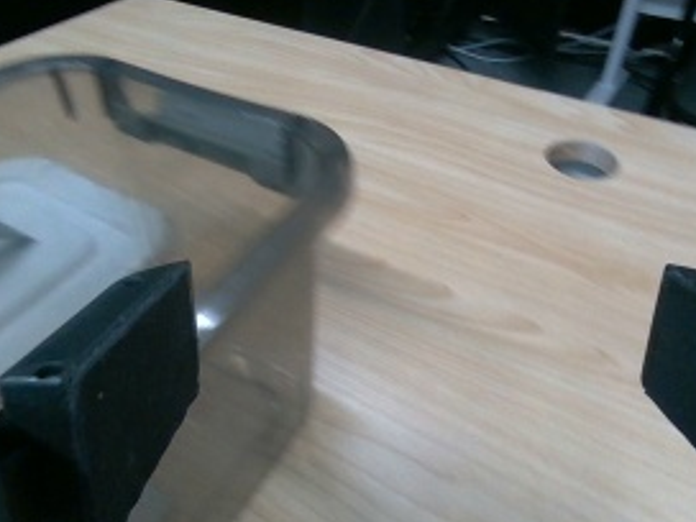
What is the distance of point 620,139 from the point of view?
0.407 metres

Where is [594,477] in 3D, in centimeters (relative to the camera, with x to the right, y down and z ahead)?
(10.2, 8.9, 22.4)

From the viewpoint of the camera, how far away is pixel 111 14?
63.0 cm

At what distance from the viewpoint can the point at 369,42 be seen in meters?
1.683

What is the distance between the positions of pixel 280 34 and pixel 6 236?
343 millimetres

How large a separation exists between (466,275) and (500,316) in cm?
3.3

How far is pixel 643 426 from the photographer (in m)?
0.240

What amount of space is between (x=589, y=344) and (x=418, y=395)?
0.301ft

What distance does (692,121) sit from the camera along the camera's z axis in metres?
0.821

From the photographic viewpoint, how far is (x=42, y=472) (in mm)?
63

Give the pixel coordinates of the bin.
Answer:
(205, 126)

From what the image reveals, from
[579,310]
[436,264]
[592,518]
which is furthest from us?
[436,264]

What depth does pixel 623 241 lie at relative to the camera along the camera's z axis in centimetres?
32.6

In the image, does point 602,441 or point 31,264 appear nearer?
point 602,441

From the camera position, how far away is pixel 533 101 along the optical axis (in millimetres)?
454

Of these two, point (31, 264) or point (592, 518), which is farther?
point (31, 264)

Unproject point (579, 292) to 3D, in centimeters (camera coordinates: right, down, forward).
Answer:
(12.6, 1.7, 29.8)

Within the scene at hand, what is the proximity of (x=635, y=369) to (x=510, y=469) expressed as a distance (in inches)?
3.33
